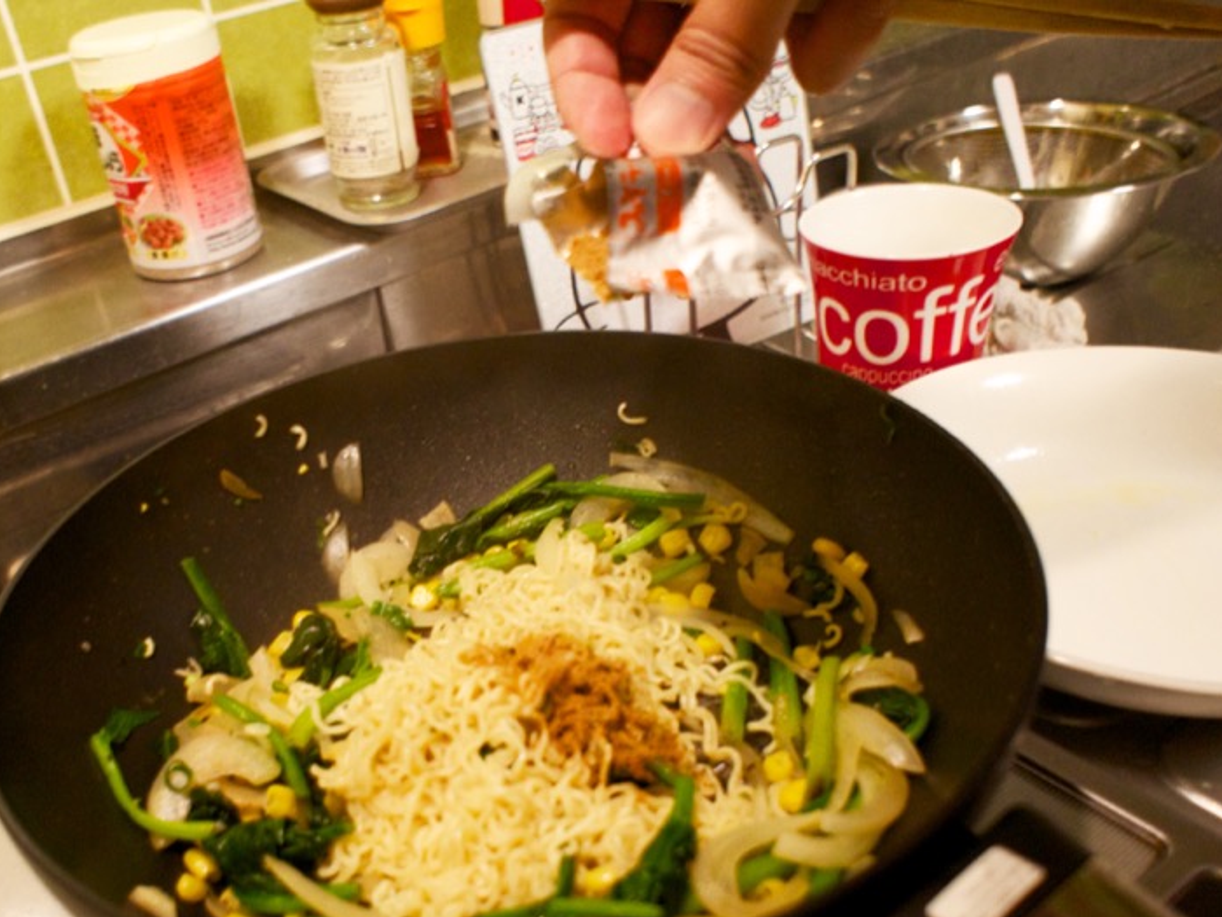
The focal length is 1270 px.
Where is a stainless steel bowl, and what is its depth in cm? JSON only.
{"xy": [1069, 175], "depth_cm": 72.7}
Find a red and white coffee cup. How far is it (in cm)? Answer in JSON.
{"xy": [905, 276], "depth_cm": 50.1}
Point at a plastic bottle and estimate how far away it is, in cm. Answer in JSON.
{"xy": [168, 142], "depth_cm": 53.7}
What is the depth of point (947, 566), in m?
0.417
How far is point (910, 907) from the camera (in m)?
0.300
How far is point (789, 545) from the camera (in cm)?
48.9
